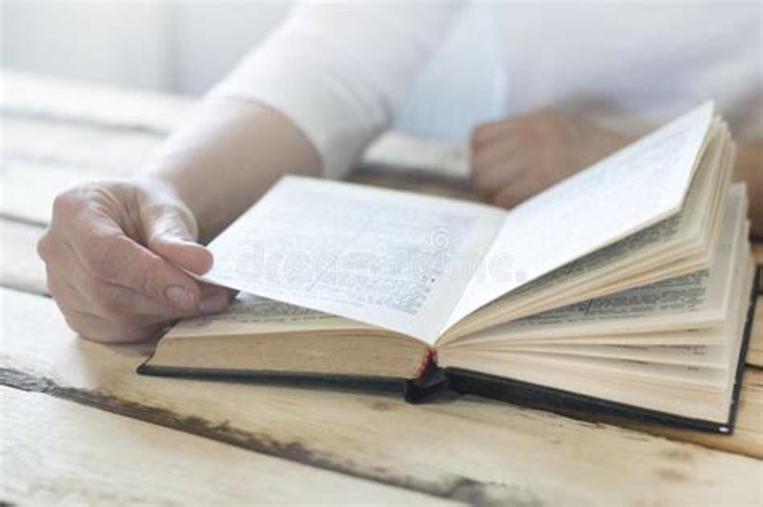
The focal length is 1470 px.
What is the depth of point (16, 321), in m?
0.750
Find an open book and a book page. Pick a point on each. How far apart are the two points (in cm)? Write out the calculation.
Open book: pixel (498, 287), depth ≈ 66.5 cm
Book page: pixel (358, 251), depth ≈ 73.1 cm
Difference in the image plane ≈ 6.6 cm
Depth difference = 73.1 - 66.5 = 6.6 cm
Straight-line distance = √(difference in the image plane² + depth difference²) = √(6.6² + 6.6²) = 9.3 cm
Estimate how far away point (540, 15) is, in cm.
100.9
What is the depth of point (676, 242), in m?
0.638
